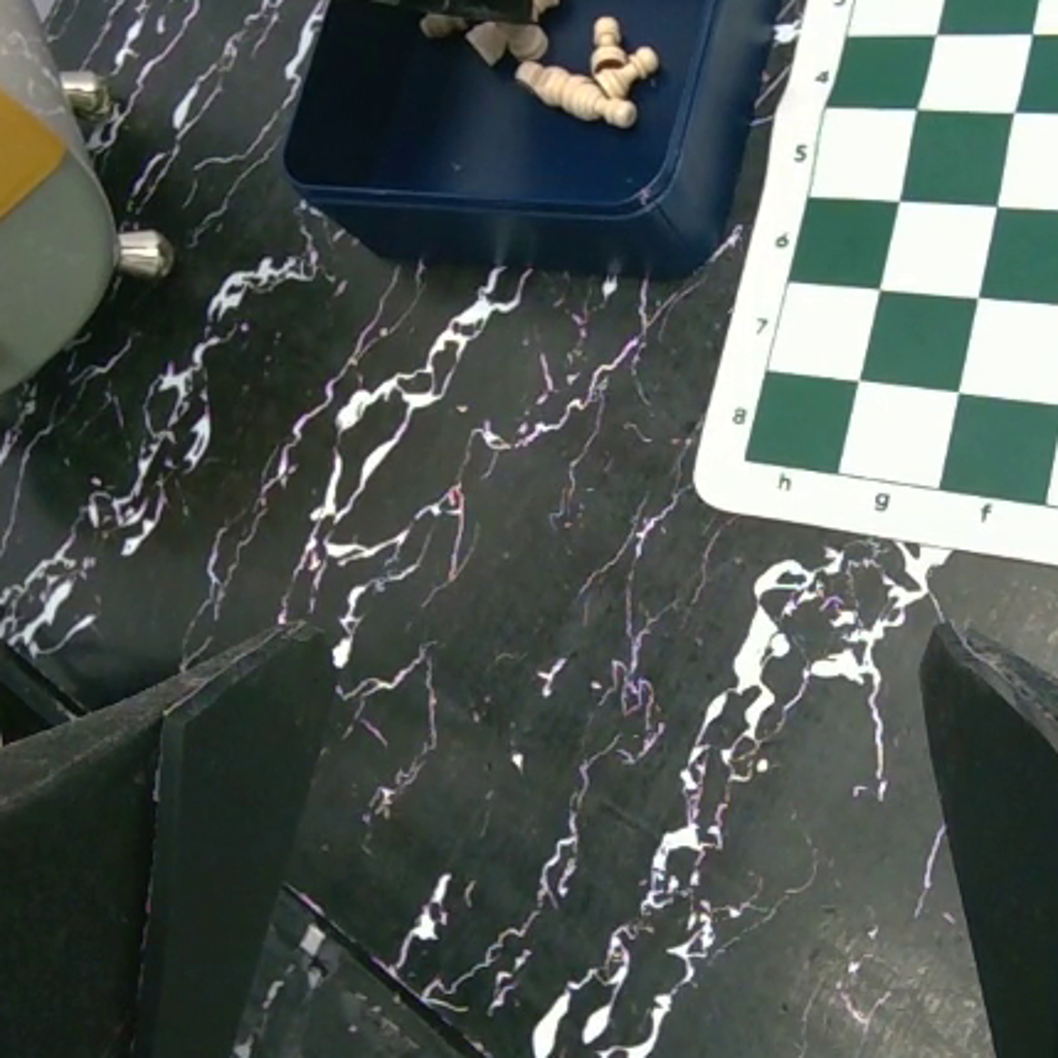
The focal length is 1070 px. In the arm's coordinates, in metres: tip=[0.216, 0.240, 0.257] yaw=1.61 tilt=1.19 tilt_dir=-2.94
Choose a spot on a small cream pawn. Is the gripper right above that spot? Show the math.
Small cream pawn: at (639, 67)
Going straight down, the gripper lands at: (907, 757)
Offset right in the image: about -0.090 m
Offset up in the image: about 0.291 m
Image right, in the arm's axes = (cos(yaw), sin(yaw)) = (cos(1.61), sin(1.61)) = (-0.039, 0.999)
Image up, in the arm's axes = (-sin(yaw), cos(yaw)) = (-0.999, -0.039)
Move = offset right * image right + offset up * image up = -0.090 * (-0.039, 0.999) + 0.291 * (-0.999, -0.039) = (-0.287, -0.101) m
New position = tip + move = (0.216, 0.240) + (-0.287, -0.101) = (-0.071, 0.139) m
Length of the move = sqrt((-0.287)^2 + (-0.101)^2) = 0.304 m
Lined up (within 0.02 m)? 0.304 >= 0.02, so no
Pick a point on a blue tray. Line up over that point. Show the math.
Blue tray: at (430, 200)
Going straight down, the gripper lands at: (907, 757)
Offset right in the image: about -0.163 m
Offset up in the image: about 0.218 m
Image right, in the arm's axes = (cos(yaw), sin(yaw)) = (cos(1.61), sin(1.61)) = (-0.039, 0.999)
Image up, in the arm's axes = (-sin(yaw), cos(yaw)) = (-0.999, -0.039)
Move = offset right * image right + offset up * image up = -0.163 * (-0.039, 0.999) + 0.218 * (-0.999, -0.039) = (-0.211, -0.171) m
New position = tip + move = (0.216, 0.240) + (-0.211, -0.171) = (0.005, 0.069) m
Length of the move = sqrt((-0.211)^2 + (-0.171)^2) = 0.272 m
Lined up already (within 0.02 m)? 0.272 >= 0.02, so no
